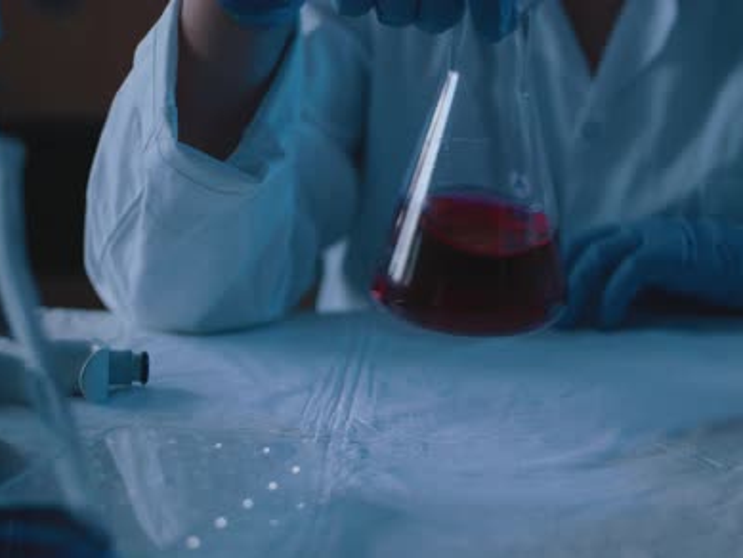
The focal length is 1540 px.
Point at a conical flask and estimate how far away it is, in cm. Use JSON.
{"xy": [478, 205], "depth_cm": 77.4}
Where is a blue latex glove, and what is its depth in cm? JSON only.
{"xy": [719, 268], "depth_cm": 103.7}
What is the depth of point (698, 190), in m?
1.167
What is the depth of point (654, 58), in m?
1.155
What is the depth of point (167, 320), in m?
0.940
